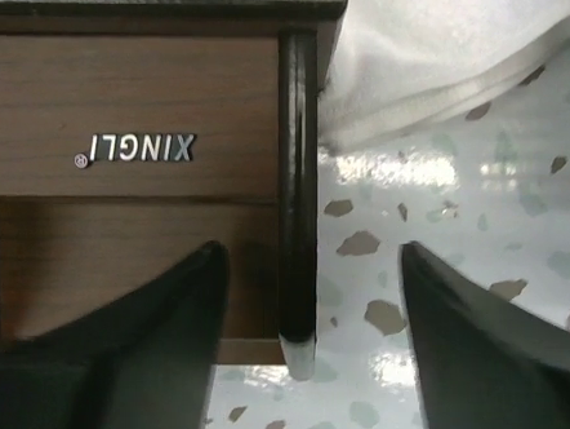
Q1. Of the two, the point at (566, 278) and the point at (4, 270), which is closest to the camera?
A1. the point at (4, 270)

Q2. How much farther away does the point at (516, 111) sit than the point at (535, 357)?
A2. 17.7 centimeters

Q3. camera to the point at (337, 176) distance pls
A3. 24.8 centimeters

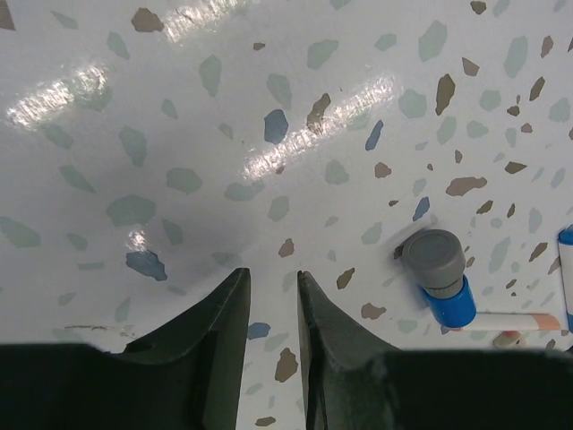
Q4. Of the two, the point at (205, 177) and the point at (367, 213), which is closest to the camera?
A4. the point at (205, 177)

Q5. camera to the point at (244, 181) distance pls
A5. 16.7 centimeters

